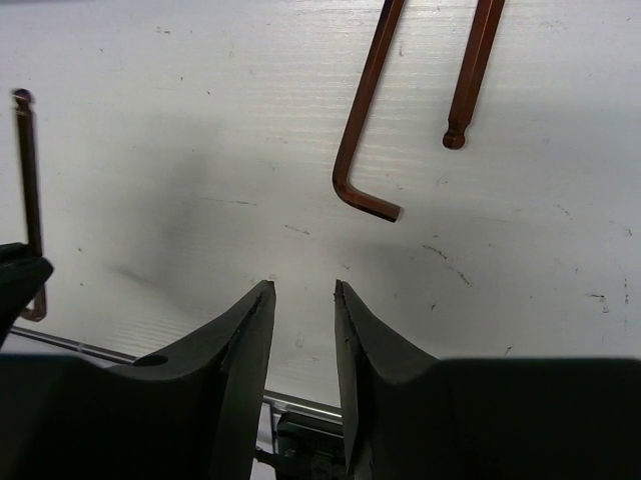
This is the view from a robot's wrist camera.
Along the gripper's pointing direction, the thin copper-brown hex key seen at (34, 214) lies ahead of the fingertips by 0.04 meters.
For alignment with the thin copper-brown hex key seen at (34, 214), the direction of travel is left.
